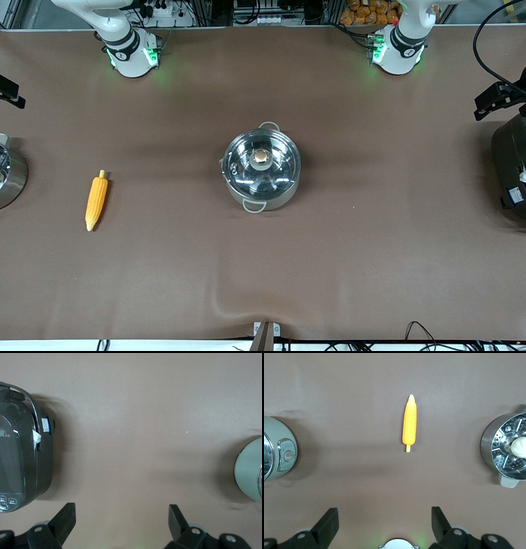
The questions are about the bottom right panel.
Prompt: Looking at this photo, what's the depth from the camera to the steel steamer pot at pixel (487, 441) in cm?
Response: 57.8

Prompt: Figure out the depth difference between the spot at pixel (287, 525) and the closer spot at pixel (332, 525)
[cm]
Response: 59.4

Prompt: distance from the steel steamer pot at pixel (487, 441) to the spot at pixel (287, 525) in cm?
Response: 93.4

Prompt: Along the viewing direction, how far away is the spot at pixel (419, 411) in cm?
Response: 60.1

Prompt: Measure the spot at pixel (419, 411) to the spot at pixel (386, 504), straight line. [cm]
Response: 41.3

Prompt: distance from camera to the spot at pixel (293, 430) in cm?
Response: 63.4

